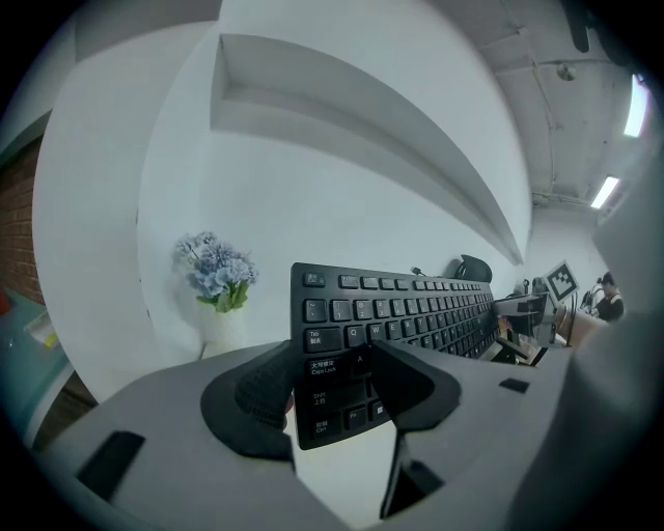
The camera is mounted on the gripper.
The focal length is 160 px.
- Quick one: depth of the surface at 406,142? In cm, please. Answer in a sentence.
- The camera sees the surface at 406,142 at a depth of 44.1cm.
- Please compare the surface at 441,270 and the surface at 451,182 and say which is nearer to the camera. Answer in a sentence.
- Of the two, the surface at 441,270 and the surface at 451,182, the one nearest the camera is the surface at 451,182.
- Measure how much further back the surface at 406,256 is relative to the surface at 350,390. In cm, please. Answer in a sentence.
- Behind the surface at 350,390, at a greater camera distance, sits the surface at 406,256, by 52.3cm.
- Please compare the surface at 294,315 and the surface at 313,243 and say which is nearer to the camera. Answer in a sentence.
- Of the surface at 294,315 and the surface at 313,243, the lower depth value goes to the surface at 294,315.
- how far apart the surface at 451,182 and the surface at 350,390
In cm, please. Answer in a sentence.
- The real-world distance between the surface at 451,182 and the surface at 350,390 is approximately 91.3cm.
